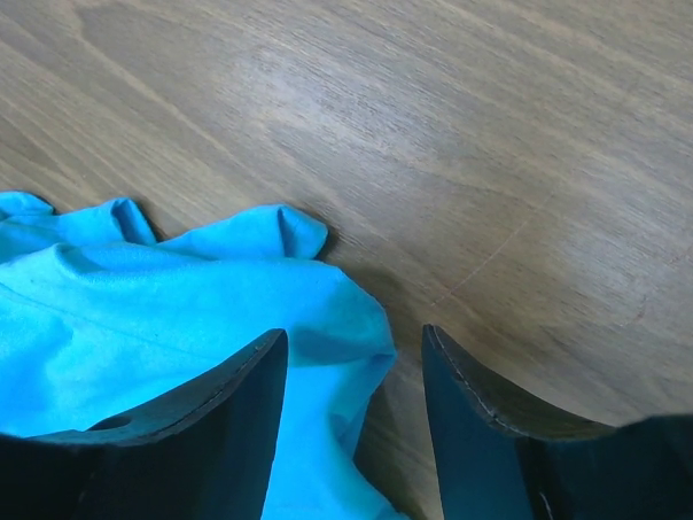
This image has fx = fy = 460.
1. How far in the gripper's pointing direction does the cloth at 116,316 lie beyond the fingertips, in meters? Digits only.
0.021
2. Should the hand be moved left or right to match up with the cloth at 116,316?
left
